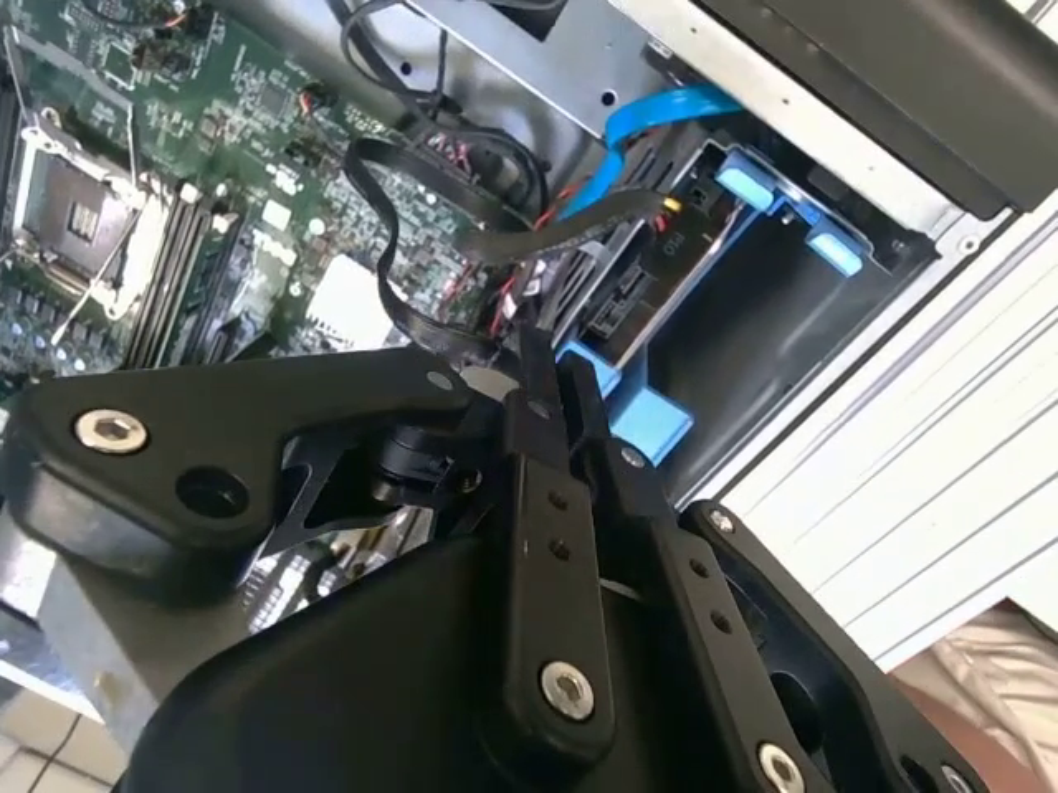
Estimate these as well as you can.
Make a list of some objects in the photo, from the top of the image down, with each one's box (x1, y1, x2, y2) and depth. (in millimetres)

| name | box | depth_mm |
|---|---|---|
| green motherboard | [0, 0, 469, 390] | 341 |
| black power cable | [357, 137, 529, 233] | 335 |
| black power cable | [456, 190, 679, 266] | 179 |
| beige cloth | [893, 610, 1058, 793] | 575 |

